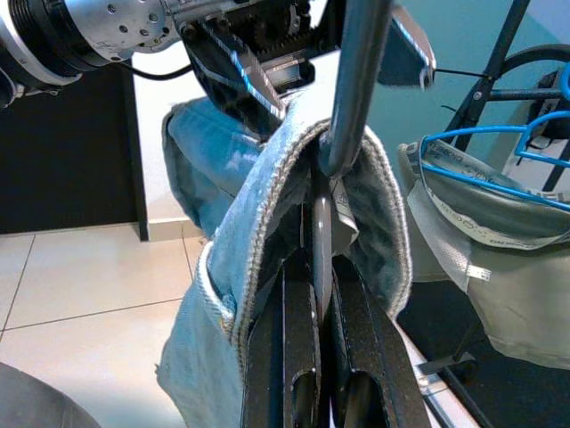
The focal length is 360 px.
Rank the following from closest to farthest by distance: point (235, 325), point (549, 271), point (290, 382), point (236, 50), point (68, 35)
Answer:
point (290, 382)
point (235, 325)
point (236, 50)
point (68, 35)
point (549, 271)

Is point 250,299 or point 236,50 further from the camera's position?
point 236,50

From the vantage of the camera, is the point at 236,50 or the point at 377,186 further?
the point at 236,50

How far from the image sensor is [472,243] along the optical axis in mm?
497

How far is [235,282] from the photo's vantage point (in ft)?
0.294

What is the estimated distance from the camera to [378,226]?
98 millimetres

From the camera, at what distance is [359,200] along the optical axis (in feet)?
0.322

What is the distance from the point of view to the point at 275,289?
0.251 ft

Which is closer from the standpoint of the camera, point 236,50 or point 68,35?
point 236,50

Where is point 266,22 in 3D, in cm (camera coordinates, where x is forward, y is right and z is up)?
(16.4, -0.8, 8.5)

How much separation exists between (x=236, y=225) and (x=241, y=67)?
73 millimetres

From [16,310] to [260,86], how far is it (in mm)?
1298

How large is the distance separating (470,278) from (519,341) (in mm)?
108

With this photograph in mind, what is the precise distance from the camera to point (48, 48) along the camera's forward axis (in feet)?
0.777

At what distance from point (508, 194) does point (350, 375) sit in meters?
0.483

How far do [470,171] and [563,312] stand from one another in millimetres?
215

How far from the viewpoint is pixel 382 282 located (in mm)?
105

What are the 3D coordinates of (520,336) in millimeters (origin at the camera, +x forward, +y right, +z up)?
(488, 326, -180)

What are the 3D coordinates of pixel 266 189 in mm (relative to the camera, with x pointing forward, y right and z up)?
(78, -4, 4)

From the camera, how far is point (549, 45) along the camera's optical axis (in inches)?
16.07

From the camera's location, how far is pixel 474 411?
2.989 feet

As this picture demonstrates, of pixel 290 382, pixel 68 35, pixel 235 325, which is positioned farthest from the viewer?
pixel 68 35

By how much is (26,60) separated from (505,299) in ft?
1.916
